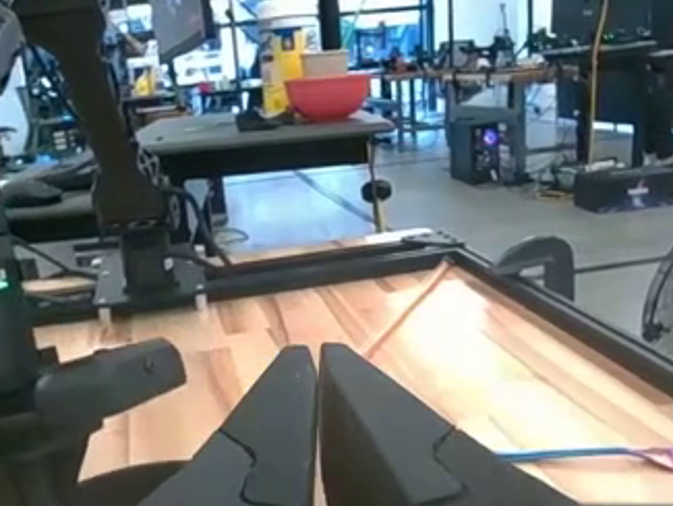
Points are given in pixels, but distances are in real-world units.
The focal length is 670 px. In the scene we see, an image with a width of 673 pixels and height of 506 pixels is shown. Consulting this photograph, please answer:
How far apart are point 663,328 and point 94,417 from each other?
198.6cm

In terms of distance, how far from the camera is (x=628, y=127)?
5.016m

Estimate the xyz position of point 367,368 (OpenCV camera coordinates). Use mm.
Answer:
(4, 16, 95)

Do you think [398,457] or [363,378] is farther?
[363,378]

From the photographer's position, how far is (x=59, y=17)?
1.649 ft

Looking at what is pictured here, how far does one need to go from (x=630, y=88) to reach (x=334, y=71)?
404.2cm

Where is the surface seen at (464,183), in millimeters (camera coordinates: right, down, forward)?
(939, -517, 5196)

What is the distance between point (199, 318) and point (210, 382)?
0.154m

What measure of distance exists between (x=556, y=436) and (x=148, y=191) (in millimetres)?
437

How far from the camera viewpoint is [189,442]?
1.551 ft

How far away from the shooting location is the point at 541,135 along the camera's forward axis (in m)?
5.240

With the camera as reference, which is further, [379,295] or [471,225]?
[471,225]

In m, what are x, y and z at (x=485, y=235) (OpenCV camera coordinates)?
(0.817, -0.096, 3.893)

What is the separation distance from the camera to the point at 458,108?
5222 millimetres

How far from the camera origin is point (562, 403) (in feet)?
1.665

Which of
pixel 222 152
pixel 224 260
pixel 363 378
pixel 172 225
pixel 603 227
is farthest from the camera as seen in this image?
pixel 603 227

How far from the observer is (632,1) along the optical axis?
490.5cm

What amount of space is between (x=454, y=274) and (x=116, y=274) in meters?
0.396

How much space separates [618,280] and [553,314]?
8.854 ft

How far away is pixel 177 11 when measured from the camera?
1.137m

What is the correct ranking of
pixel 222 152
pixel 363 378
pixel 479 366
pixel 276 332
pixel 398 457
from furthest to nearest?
pixel 222 152, pixel 276 332, pixel 479 366, pixel 363 378, pixel 398 457

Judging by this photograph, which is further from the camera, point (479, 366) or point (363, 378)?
point (479, 366)

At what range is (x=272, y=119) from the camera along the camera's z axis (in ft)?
3.820
